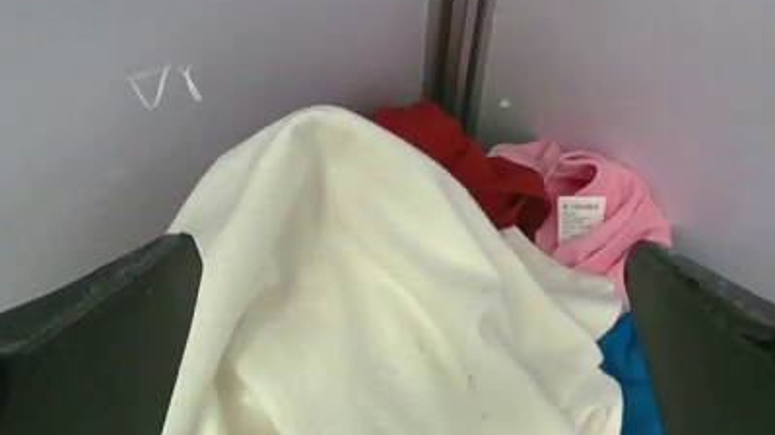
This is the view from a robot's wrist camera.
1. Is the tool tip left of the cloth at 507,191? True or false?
true
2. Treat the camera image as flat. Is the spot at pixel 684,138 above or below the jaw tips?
above
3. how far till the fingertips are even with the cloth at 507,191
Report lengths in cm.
16.2 cm
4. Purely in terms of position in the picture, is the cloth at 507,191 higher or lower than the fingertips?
higher
